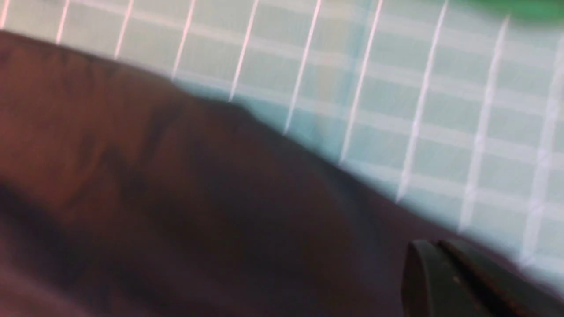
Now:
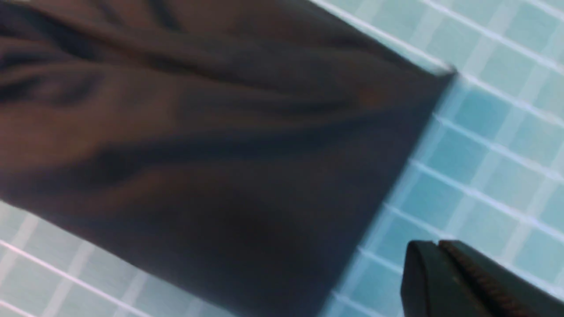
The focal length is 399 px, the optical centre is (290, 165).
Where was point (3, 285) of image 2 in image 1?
out of view
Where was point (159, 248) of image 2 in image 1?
out of view
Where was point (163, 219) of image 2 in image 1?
out of view
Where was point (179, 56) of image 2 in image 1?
out of view
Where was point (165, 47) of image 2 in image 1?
out of view
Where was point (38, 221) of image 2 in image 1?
out of view
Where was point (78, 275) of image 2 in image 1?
out of view
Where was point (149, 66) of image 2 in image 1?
out of view
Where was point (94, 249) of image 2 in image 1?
out of view
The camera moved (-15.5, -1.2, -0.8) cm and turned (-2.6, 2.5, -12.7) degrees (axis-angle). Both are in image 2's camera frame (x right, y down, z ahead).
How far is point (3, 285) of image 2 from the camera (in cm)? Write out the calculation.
In image 1: out of view, so can't triangulate
Estimated depth ~ 29.6 cm
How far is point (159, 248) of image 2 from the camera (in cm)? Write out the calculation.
In image 1: out of view, so can't triangulate
Estimated depth ~ 29.1 cm
